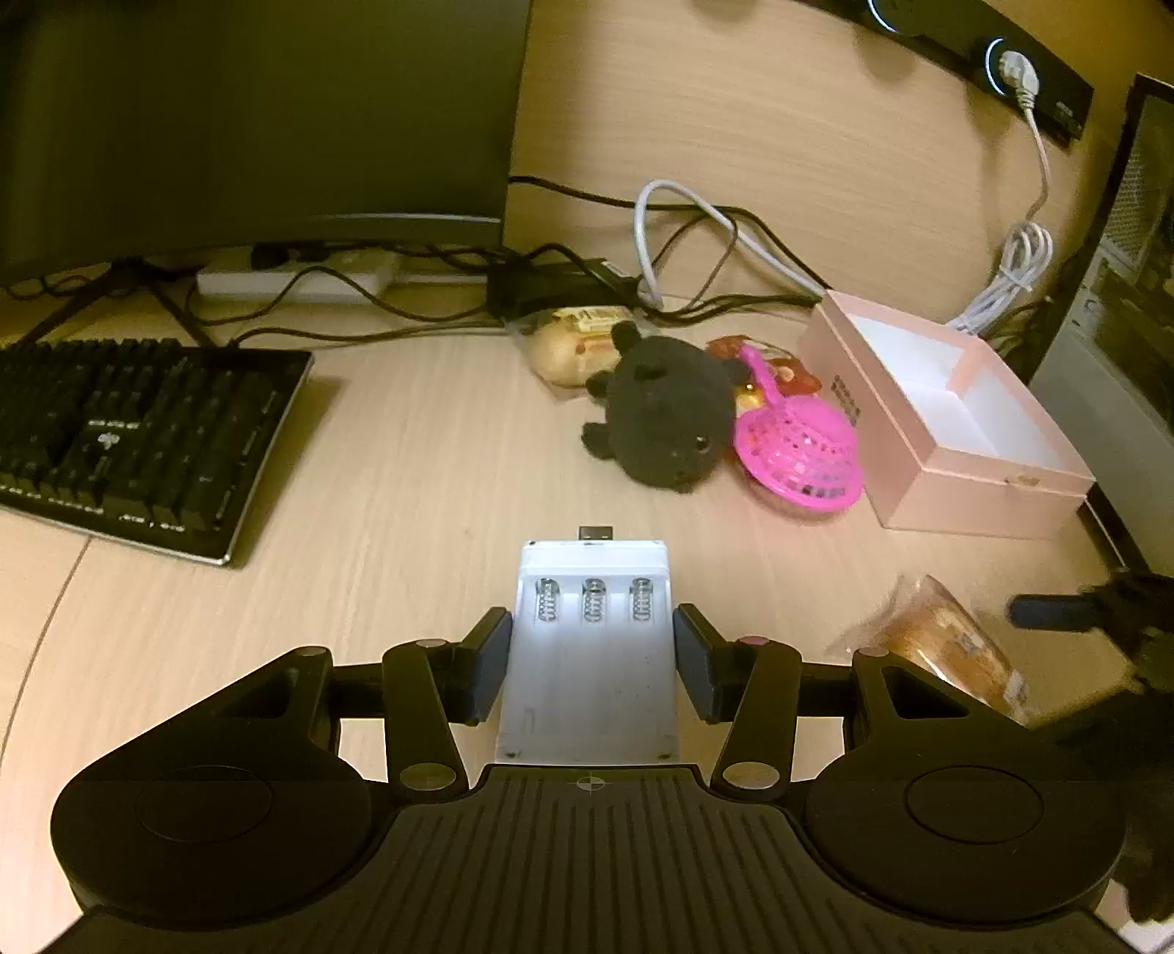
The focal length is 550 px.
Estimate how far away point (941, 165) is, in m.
0.359
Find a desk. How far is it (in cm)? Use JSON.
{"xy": [412, 470], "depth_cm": 27.2}
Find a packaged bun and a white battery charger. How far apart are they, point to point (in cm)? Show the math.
Packaged bun: pixel (569, 346), depth ~ 32.1 cm
White battery charger: pixel (591, 646), depth ~ 12.6 cm
Offset across the image ~ 11.9 cm
Depth offset = 32.1 - 12.6 = 19.5 cm
Distance = sqrt(offset across the image**2 + depth offset**2) = sqrt(11.9**2 + 19.5**2) = 22.8 cm
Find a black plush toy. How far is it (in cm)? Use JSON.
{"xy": [665, 423], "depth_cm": 26.9}
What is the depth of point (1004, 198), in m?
0.372
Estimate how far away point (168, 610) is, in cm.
18.6
